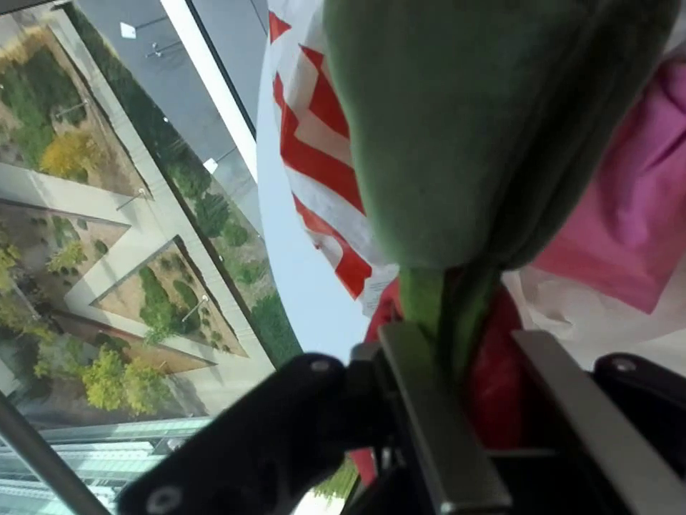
Depth-wise, the spot at pixel (335, 441) or the spot at pixel (326, 119): which comes first?
the spot at pixel (335, 441)

I'd like the distance from the camera to the spot at pixel (464, 279).
12.8 centimetres

distance camera the spot at pixel (444, 443)
8.6 centimetres

farther from camera: the spot at pixel (598, 445) or the spot at pixel (644, 278)?
the spot at pixel (644, 278)

Checking: how far is the spot at pixel (635, 490) from my camera right now?
7.4 centimetres

